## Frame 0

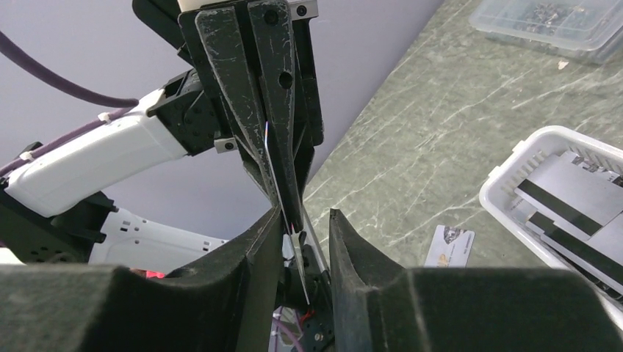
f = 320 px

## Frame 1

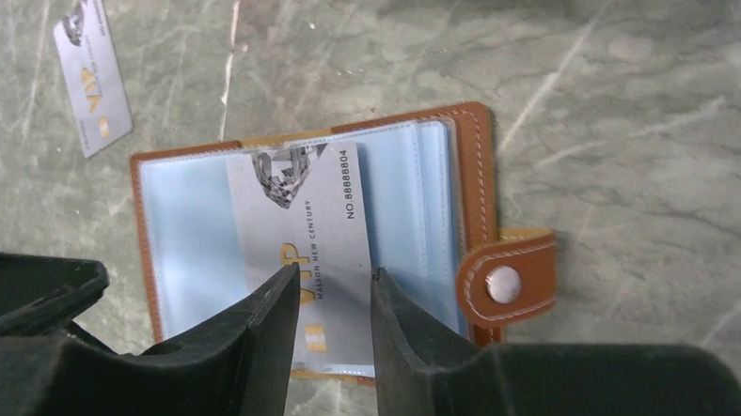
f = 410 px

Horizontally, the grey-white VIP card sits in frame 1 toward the left.
